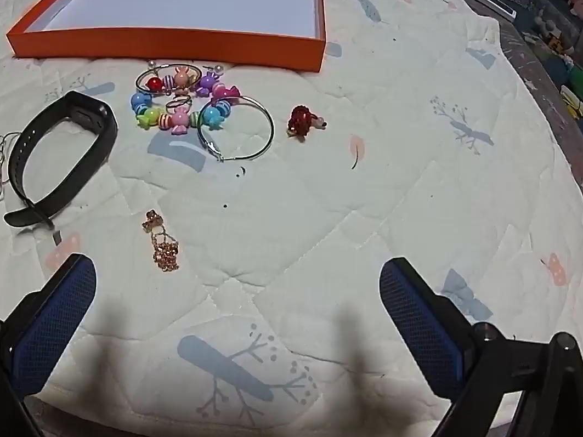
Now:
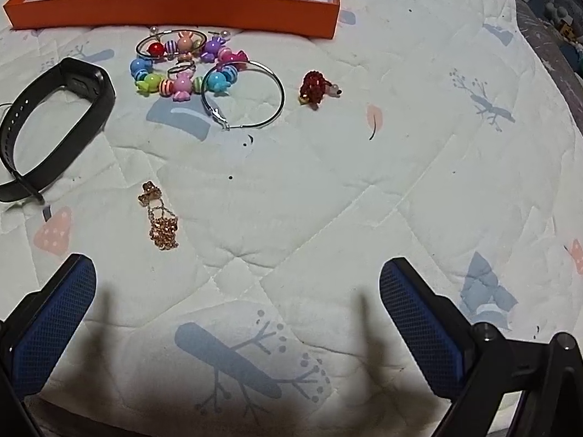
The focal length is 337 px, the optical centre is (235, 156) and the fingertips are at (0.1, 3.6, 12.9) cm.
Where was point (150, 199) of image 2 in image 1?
[152, 226]
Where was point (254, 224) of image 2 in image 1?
[247, 247]
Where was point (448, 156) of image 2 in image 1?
[427, 181]
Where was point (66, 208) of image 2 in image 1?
[75, 233]
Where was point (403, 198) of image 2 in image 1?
[383, 222]
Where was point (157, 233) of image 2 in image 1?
[159, 256]
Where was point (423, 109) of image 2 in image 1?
[404, 137]
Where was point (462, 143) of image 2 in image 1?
[440, 168]
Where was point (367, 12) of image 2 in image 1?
[353, 44]
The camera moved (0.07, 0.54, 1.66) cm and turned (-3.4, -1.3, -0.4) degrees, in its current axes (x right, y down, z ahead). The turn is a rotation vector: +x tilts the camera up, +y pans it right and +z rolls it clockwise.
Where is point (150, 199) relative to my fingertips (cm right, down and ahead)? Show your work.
Same point in image 1: (152, 226)
Lens distortion: small
Without the rotation = (152, 226) rotated by (3.4, 1.3, 0.4) degrees = (160, 205)
Disparity in x = 160 − 150 = 10 px
Pixels from centre = 160 − 235 = -75 px
Depth = (focal length × move right − pixels from centre × move ahead) ÷ disparity = (337 × 0.07 − (-75) × 1.66) ÷ 10 = (23.59 − (-124.5)) ÷ 10 = 148.09 ÷ 10 = 14.8 cm
Right of the camera = (x − centre x) × depth ÷ focal length = (150 − 235) × 14.8 ÷ 337 = -3.7 cm
Down from the camera = (y − centre y) × depth ÷ focal length = (199 − 156) × 14.8 ÷ 337 = 1.9 cm
Offset = (right, down, depth) − fingertips = (-3.7, 1.9, 14.8) − (0.1, 3.6, 12.9) = (-3.8, -1.7, 1.9) cm
If I closed now, would that point be between the fingertips? no
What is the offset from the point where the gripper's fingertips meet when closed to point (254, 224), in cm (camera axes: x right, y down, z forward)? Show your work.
Same point in image 1: (247, 247)
Lens distortion: small
Without the rotation = (247, 247) rotated by (3.4, 1.3, 0.4) degrees = (254, 226)
Disparity in y = 226 − 224 = 2 px, too small to triangulate
Estimated depth ≈ 14.1 cm
Right of the camera = (x − centre x) × depth ÷ focal length = (254 − 235) × 14.1 ÷ 337 = 0.8 cm
Down from the camera = (y − centre y) × depth ÷ focal length = (224 − 156) × 14.1 ÷ 337 = 2.8 cm
Offset = (right, down, depth) − fingertips = (0.8, 2.8, 14.1) − (0.1, 3.6, 12.9) = (0.7, -0.8, 1.2) cm
If I closed now, would that point be between the fingertips? maybe
